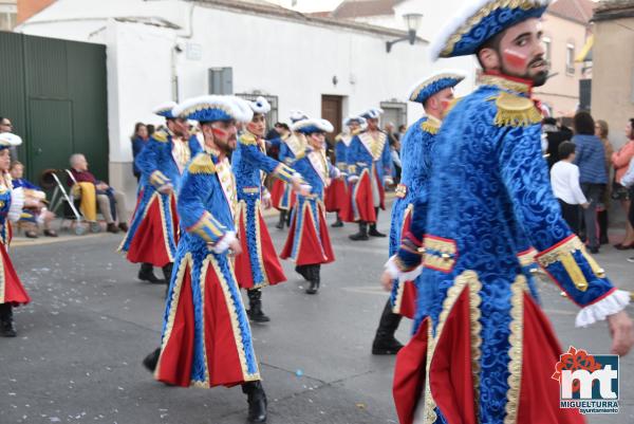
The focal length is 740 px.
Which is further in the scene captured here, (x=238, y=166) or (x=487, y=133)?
(x=238, y=166)

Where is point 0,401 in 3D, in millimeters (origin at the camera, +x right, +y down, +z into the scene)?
(-1897, 1134, 4465)

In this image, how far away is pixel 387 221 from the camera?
1419 centimetres

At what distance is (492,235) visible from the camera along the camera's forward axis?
2.51 m

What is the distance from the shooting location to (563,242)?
2.25 metres

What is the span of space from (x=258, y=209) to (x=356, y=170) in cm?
586

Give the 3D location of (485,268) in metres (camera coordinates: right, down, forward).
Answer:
(0.57, 0.19, 2.51)

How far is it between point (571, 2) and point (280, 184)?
3044 cm

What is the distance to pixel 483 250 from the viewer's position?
252 centimetres

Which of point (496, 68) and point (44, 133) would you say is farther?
point (44, 133)

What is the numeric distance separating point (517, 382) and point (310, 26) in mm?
16575

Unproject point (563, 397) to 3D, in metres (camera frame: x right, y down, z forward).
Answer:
(0.82, 0.62, 2.49)

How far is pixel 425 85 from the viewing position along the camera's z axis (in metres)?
4.71

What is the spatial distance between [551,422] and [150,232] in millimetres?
5724

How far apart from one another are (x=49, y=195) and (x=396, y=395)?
11873 mm

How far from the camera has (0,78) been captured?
12852 millimetres

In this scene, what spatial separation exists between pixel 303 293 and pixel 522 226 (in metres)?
5.48

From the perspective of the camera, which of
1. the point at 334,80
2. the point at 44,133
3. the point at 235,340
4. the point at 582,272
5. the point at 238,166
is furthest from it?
the point at 334,80

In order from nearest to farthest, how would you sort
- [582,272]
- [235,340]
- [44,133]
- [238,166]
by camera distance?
1. [582,272]
2. [235,340]
3. [238,166]
4. [44,133]

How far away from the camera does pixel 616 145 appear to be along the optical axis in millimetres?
11414

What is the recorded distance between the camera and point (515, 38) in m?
2.47

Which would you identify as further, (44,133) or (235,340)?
(44,133)

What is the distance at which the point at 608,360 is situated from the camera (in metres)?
2.71
